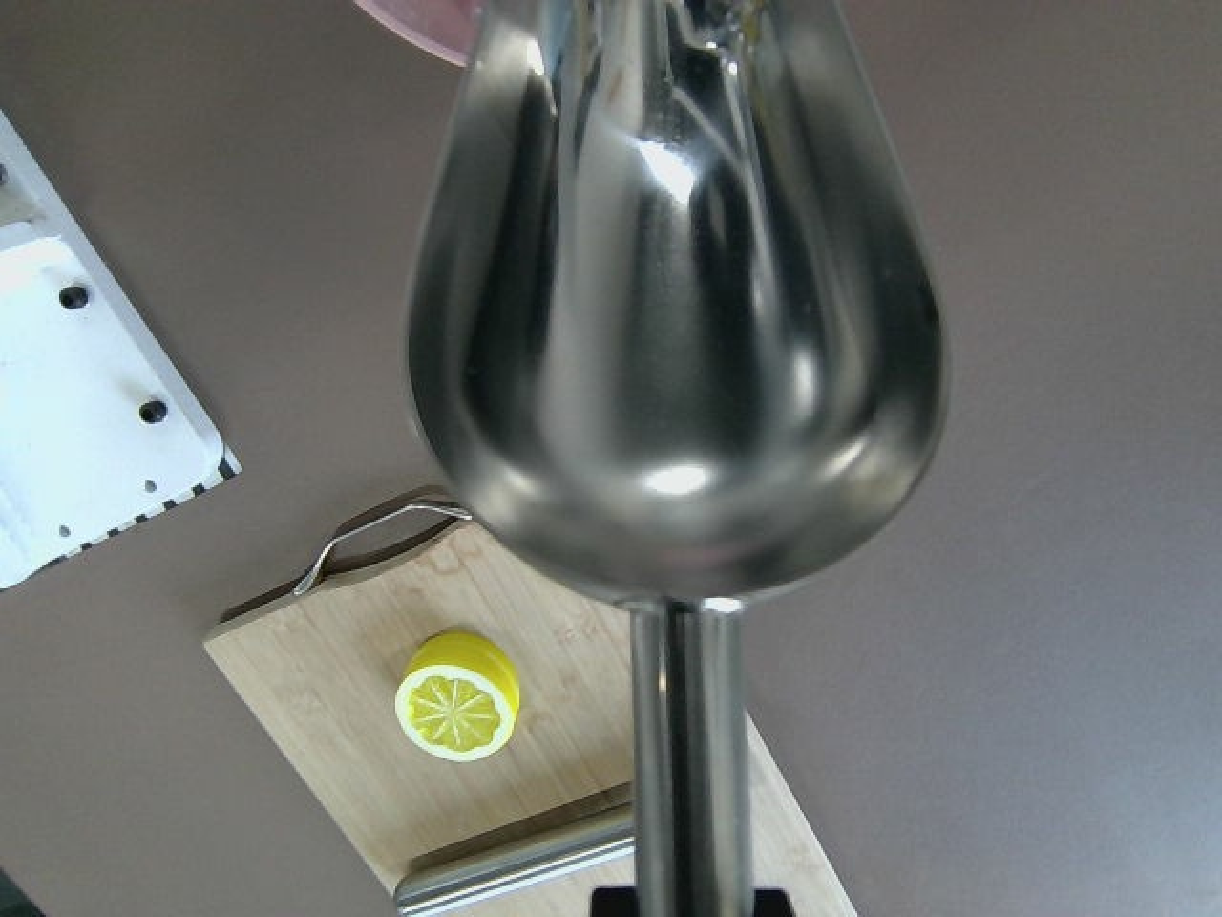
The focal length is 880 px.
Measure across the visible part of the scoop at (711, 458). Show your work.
True size: about 8.4 cm
Edges: (438, 458), (928, 458)
Apparent size = 928 - 438 = 490 px
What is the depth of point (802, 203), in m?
0.136
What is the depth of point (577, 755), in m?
0.459
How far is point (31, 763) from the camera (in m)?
0.528
